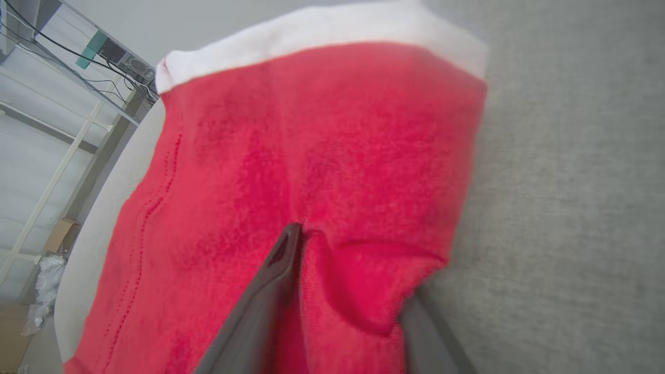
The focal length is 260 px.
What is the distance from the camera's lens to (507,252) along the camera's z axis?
75 millimetres

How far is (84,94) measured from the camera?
1.587 meters

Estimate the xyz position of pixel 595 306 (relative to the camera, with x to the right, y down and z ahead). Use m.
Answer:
(0.065, 0.024, 0.061)

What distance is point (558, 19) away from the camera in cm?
9.6

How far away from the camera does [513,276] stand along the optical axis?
0.072 m

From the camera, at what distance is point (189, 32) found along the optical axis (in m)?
0.709

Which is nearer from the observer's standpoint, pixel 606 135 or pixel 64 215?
pixel 606 135

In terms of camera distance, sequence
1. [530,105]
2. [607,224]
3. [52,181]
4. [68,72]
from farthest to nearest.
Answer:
[52,181]
[68,72]
[530,105]
[607,224]

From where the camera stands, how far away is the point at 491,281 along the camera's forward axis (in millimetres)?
75

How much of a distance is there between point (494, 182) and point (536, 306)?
0.129ft

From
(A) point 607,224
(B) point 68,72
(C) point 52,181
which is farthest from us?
(C) point 52,181

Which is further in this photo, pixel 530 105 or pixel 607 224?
pixel 530 105

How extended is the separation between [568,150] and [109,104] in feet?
6.028

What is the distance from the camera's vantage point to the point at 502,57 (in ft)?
0.335

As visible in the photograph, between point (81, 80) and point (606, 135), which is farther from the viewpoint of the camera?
point (81, 80)

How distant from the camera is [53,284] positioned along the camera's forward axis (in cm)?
115.2

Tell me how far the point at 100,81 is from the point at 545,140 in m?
2.064

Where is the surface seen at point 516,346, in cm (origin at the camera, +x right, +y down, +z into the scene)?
(4.9, 3.7, 6.6)

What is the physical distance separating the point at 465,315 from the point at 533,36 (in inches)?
4.41

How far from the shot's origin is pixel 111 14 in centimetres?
71.8

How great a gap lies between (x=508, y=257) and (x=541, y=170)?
0.030 metres

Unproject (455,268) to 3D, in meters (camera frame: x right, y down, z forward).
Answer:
(0.039, 0.019, 0.081)
